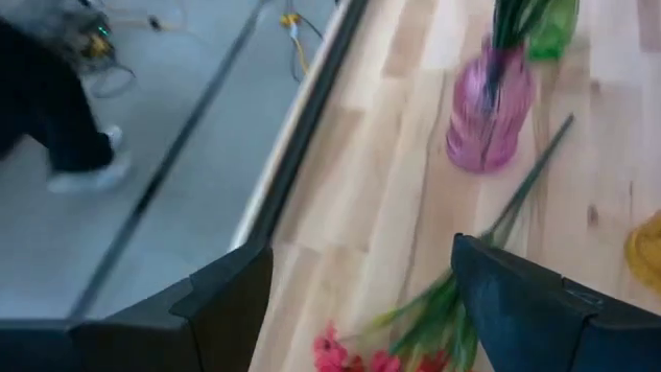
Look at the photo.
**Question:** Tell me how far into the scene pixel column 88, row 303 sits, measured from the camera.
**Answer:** Approximately 1.36 m

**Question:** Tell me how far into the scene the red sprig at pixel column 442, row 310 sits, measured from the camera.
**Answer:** Approximately 0.26 m

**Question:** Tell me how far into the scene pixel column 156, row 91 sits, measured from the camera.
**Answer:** Approximately 1.87 m

